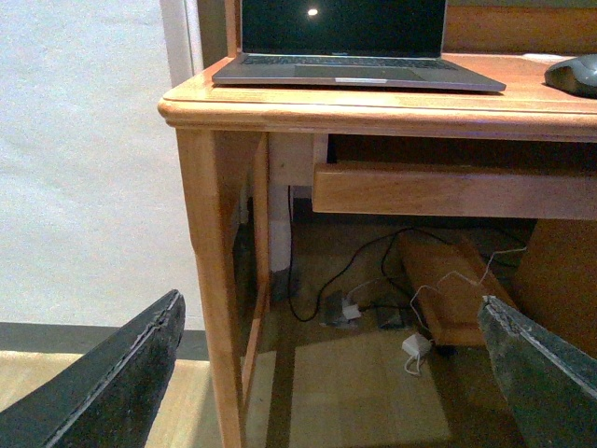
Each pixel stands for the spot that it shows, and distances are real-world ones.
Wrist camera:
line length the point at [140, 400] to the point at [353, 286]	1.170 m
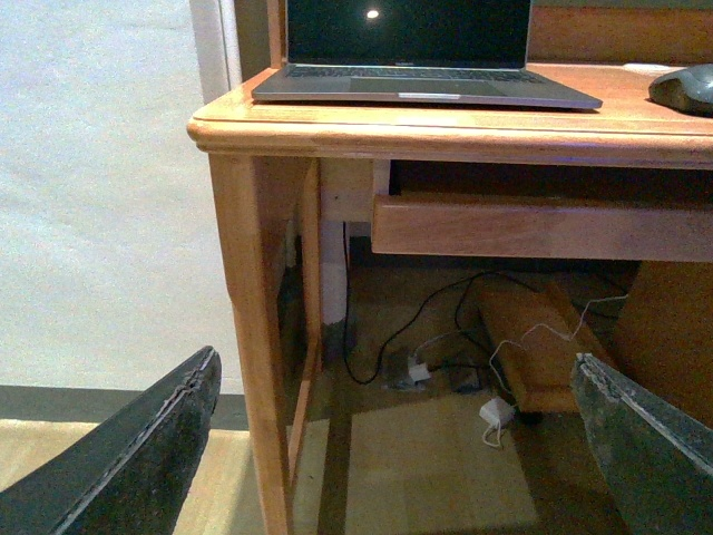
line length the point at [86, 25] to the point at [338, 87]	0.404 m
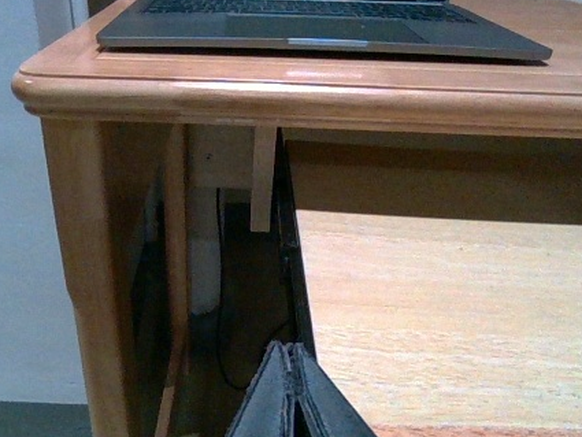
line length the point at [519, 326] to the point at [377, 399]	0.092 m
